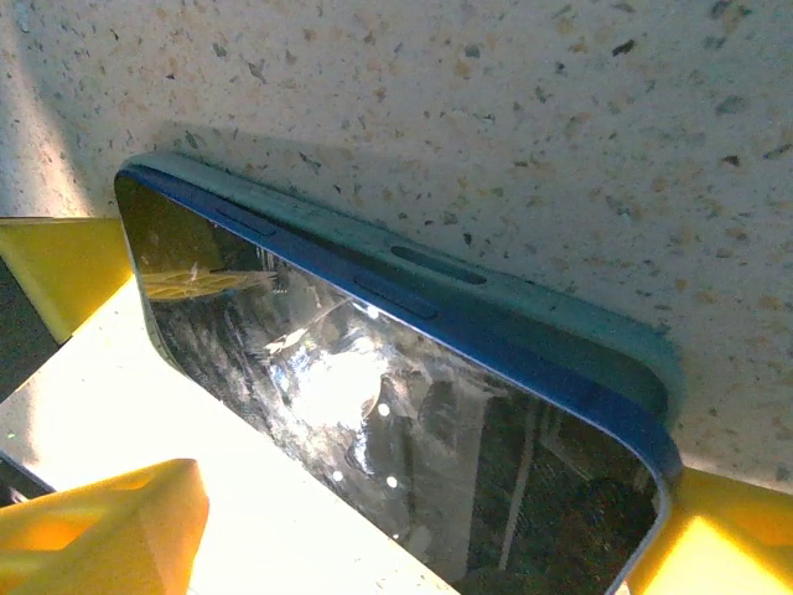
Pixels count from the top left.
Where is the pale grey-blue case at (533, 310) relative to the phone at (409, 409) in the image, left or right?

Right.

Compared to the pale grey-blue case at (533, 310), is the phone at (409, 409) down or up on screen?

Down.

